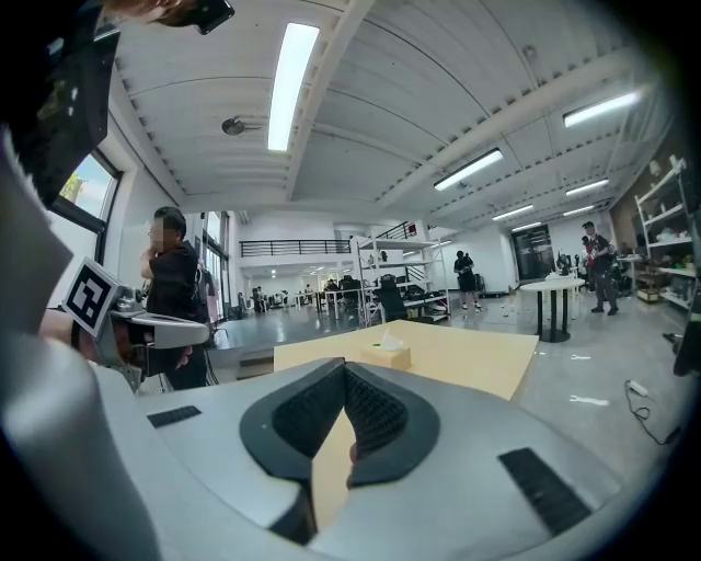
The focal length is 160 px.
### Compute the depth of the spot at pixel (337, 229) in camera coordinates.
5.06 m

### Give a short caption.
Gripper's view of a busy indoor workspace

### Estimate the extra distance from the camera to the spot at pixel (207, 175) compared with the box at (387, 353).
1.14 m

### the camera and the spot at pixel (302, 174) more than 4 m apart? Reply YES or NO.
NO

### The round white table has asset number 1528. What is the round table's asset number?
1528

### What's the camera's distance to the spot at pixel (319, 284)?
5.07 m

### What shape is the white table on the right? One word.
Round

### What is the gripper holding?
Nothing clearly visible

